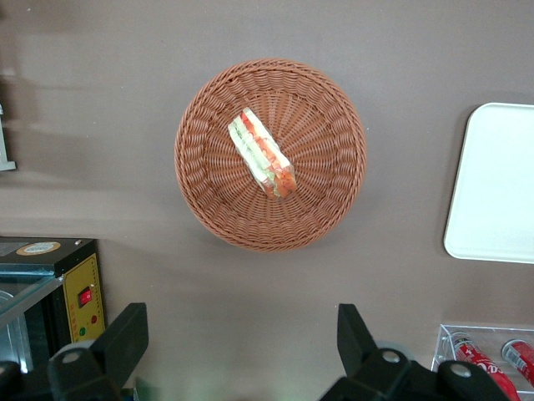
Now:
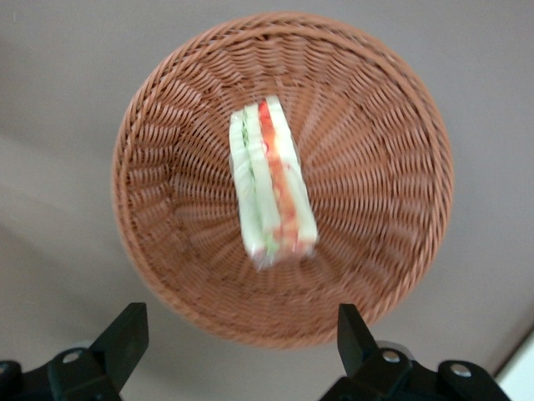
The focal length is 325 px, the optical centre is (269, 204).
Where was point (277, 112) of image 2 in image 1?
[251, 115]
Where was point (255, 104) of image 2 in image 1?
[238, 116]
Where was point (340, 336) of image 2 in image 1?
on the gripper
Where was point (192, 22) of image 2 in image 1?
[188, 86]
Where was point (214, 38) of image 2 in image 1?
[205, 91]
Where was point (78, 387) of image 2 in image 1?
on the gripper
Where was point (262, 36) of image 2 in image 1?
[228, 80]
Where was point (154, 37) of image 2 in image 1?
[171, 102]
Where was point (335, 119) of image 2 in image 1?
[284, 106]
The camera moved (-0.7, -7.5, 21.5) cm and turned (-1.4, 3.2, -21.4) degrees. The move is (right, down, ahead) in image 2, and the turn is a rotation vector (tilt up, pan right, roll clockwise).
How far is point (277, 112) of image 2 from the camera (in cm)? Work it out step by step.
Same point in image 1: (251, 115)
Lens distortion: small
With the camera's turn undone = (251, 115) rotated by (1.4, -3.2, 21.4) degrees = (269, 103)
Disparity in y = 103 − 112 = -9 px, too small to triangulate
Depth by eye ≈ 26.6 cm
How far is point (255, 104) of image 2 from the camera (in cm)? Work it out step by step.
Same point in image 1: (238, 116)
Lens distortion: small
With the camera's turn undone = (238, 116) rotated by (1.4, -3.2, 21.4) degrees = (256, 99)
Disparity in y = 99 − 104 = -5 px, too small to triangulate
Depth by eye ≈ 28.9 cm
